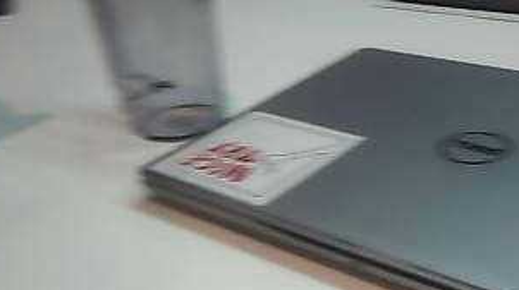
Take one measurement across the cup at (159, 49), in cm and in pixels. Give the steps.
True size ≈ 7.1 cm
Edges: (110, 66), (213, 31)
Size in pixels = √((213 − 110)² + (66 − 31)²) = 109 px
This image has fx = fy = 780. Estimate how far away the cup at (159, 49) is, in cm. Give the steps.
Depth = focal length × true size / size in pixels = 780 × 7.1 / 109 = 50.8 cm
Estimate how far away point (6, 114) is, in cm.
60.7
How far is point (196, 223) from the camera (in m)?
0.437
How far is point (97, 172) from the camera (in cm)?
50.5
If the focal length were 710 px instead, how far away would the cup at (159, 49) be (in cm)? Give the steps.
Depth = focal length × true size / size in pixels = 710 × 7.1 / 109 = 46.2 cm
